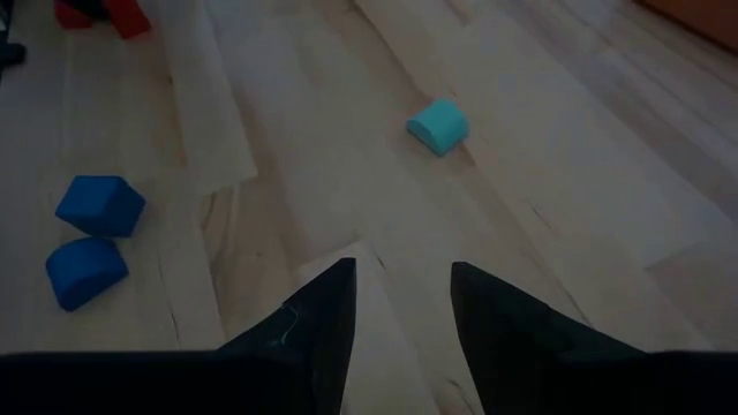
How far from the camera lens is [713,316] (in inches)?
7.70

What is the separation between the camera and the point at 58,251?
0.224 meters

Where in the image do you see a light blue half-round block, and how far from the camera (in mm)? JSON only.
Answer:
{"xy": [438, 125], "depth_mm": 256}

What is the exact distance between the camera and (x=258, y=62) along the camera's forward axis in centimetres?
33.1

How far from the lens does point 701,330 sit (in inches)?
7.58

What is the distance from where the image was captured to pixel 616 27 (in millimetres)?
318

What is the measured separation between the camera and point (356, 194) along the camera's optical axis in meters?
0.253

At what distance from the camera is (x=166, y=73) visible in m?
0.335

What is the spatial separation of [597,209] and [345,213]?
0.159 m

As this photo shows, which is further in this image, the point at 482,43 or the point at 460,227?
the point at 482,43

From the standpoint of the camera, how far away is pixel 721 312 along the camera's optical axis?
19.6 centimetres

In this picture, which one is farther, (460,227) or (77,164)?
(77,164)

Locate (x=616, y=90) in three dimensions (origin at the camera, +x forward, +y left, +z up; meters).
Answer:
(0.281, -0.184, 0.091)

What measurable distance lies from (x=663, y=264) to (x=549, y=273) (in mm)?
65

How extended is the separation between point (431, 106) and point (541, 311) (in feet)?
0.707

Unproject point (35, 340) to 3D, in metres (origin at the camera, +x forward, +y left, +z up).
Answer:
(0.219, 0.199, -0.076)

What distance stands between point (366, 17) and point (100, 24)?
27.7cm

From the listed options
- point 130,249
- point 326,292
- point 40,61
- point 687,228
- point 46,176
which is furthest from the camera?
point 40,61
